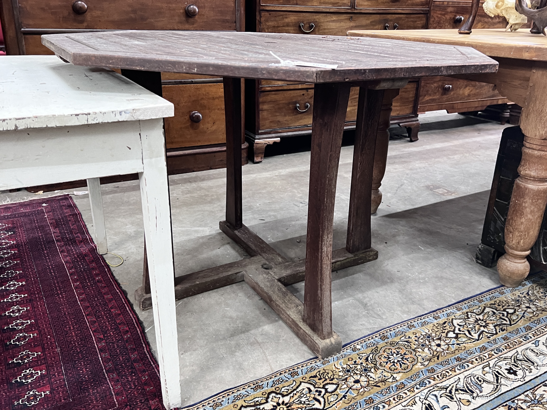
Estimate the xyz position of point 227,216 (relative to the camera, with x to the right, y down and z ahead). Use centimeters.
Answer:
(-19, 5, 185)

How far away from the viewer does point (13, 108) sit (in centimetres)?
73

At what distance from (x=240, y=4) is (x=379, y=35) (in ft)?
3.23

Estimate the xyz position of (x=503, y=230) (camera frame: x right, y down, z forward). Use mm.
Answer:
(805, 90, 1570)

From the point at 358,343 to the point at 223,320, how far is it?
395mm

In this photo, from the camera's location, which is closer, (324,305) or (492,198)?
(324,305)

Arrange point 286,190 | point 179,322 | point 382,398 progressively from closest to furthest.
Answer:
1. point 382,398
2. point 179,322
3. point 286,190

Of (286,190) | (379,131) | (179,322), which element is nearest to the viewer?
(179,322)

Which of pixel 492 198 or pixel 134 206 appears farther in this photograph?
pixel 134 206

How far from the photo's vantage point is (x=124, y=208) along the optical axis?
6.84 feet

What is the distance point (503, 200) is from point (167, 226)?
121cm

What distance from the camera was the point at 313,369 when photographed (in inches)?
44.6

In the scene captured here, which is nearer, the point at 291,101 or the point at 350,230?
the point at 350,230

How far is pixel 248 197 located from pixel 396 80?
136 cm

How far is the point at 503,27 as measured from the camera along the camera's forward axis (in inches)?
144

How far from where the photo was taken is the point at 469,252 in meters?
1.76

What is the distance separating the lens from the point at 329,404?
1.03 meters

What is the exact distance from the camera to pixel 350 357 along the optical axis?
46.3 inches

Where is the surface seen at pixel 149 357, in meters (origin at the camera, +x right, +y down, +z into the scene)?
(-0.32, 0.39, 1.16)

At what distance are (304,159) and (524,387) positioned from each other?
203cm

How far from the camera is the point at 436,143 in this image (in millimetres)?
3428

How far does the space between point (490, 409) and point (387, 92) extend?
1.18 metres

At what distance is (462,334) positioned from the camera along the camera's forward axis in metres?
1.27
